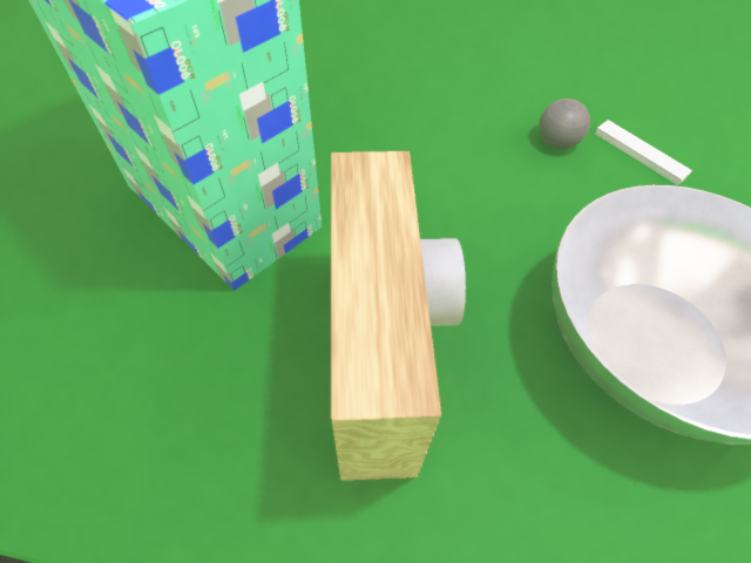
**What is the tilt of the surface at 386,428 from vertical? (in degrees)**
about 0 degrees

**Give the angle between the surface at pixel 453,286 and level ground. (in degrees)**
about 39 degrees

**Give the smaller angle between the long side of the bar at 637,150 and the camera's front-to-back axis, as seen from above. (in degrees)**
about 43 degrees

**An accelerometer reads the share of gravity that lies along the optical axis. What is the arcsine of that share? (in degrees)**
about 56 degrees

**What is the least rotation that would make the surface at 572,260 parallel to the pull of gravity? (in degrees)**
about 35 degrees

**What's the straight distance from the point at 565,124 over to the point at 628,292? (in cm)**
about 14.4 centimetres

